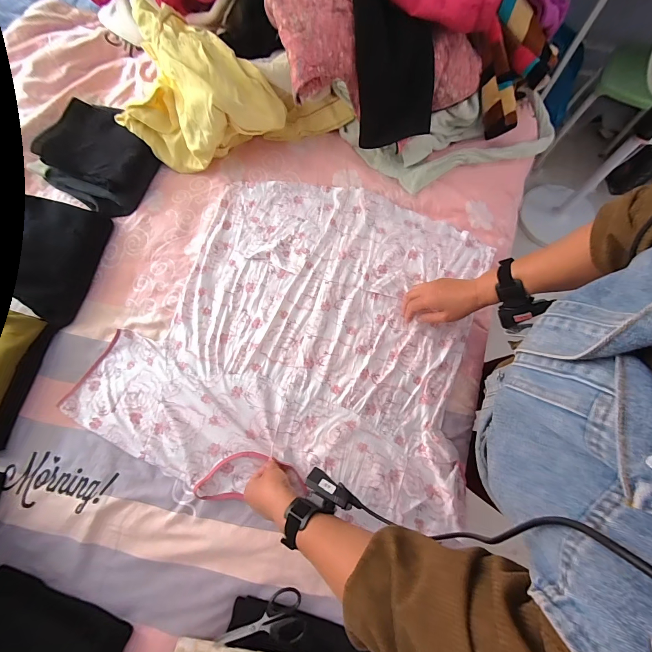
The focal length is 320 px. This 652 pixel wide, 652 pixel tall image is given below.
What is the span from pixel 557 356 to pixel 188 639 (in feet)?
2.004

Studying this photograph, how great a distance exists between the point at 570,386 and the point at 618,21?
5.421 feet

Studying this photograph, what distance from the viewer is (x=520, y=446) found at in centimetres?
28.5

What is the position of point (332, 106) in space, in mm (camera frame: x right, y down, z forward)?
(14, -477, 705)

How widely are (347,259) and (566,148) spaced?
1.613m

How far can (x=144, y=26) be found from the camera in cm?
68.6

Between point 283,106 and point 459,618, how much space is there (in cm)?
83.3

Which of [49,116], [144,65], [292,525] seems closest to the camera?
[292,525]

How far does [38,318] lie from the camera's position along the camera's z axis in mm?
633

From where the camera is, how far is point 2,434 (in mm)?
574

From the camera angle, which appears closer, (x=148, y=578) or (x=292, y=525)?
(x=292, y=525)

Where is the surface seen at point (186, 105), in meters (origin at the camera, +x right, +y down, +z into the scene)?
(-0.271, -0.427, 0.631)

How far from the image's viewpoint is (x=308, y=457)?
56.6 cm

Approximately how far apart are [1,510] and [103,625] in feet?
0.876

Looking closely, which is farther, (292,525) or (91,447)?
(91,447)

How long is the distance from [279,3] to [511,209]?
593 mm

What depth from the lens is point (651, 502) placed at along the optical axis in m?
0.155

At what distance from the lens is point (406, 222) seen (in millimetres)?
684

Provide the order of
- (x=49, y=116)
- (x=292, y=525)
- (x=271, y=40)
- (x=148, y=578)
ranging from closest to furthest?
(x=292, y=525), (x=148, y=578), (x=271, y=40), (x=49, y=116)

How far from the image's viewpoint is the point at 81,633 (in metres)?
0.450

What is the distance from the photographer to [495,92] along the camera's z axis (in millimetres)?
645

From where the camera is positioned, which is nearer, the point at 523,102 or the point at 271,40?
the point at 271,40

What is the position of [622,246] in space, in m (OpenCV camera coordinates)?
(0.327, -0.087, 0.358)
